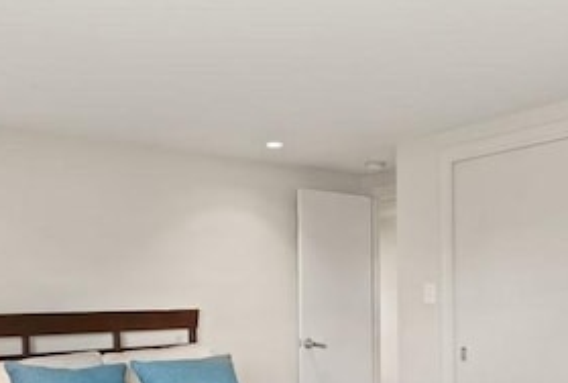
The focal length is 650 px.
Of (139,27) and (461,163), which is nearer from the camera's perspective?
(139,27)

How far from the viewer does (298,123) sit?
3822 mm

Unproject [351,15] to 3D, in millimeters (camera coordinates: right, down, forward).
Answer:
(229, -602, 2397)

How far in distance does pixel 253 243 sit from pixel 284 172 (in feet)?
2.07

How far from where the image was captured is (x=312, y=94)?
330cm

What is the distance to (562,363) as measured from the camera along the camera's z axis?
339 cm

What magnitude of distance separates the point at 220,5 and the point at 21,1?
66 cm

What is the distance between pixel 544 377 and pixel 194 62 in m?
2.45

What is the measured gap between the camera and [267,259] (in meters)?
4.81

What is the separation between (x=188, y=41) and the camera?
2592 mm

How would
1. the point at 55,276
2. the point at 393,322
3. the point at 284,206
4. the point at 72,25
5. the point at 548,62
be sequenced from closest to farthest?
1. the point at 72,25
2. the point at 548,62
3. the point at 55,276
4. the point at 284,206
5. the point at 393,322

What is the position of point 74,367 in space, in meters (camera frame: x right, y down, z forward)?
(-1.00, 0.84, 2.95)

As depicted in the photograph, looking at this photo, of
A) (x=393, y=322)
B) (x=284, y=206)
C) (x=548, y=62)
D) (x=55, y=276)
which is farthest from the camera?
(x=393, y=322)

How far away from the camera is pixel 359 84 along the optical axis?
3.15m

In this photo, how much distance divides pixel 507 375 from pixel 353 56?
204 centimetres

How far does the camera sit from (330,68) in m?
2.92

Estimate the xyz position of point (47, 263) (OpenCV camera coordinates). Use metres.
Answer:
(-1.42, 0.44, 3.78)

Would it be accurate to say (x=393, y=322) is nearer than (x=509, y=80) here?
No

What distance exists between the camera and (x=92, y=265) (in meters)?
3.96

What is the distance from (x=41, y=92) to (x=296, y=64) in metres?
1.25

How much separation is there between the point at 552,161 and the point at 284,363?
2.32 m

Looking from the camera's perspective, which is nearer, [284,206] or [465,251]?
[465,251]

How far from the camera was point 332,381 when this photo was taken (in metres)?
4.74
